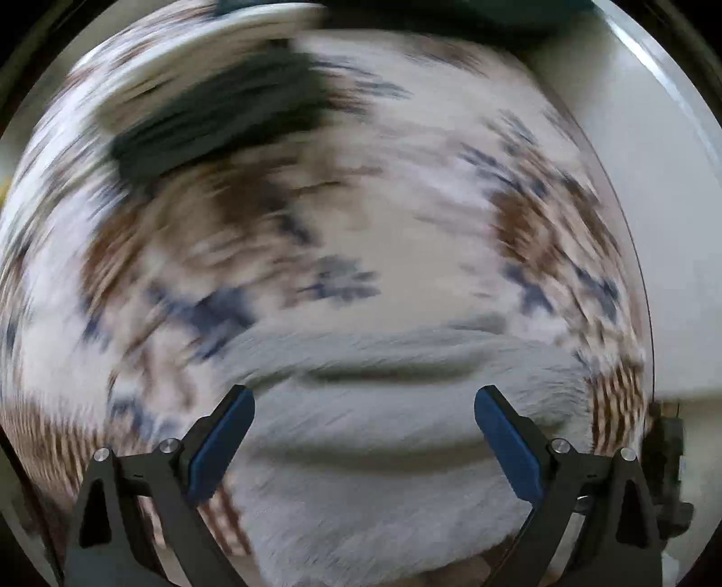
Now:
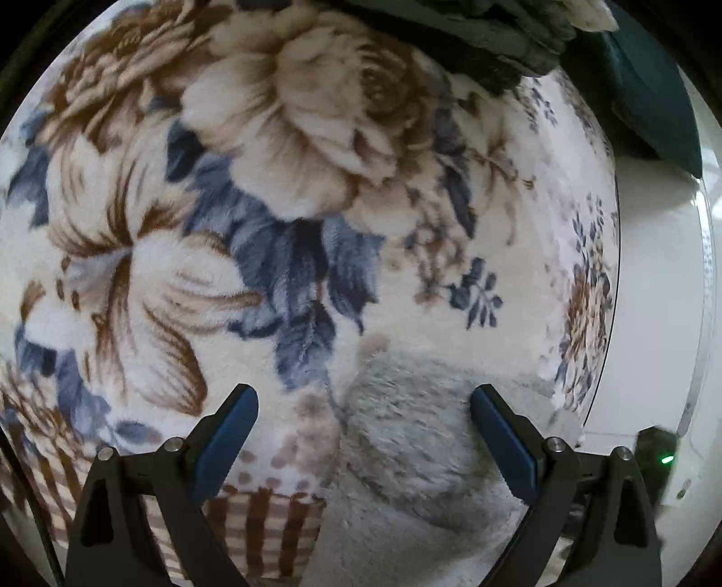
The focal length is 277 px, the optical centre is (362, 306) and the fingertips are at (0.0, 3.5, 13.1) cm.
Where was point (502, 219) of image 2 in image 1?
[345, 215]
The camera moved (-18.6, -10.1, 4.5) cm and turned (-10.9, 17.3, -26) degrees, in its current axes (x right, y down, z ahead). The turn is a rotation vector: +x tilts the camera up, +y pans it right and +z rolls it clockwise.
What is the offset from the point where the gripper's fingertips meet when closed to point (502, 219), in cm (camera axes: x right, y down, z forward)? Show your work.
In image 1: (345, 215)
Lens distortion: too large to triangulate
Depth by eye ≈ 24.1 cm
Right of the camera ≈ 13.9 cm
Down from the camera ≈ -8.6 cm
From the fingertips = (right, down, depth) - fingertips = (13.9, -8.6, 24.1) - (0.0, 3.5, 13.1) = (13.9, -12.1, 11.0) cm
Between the fingers? no
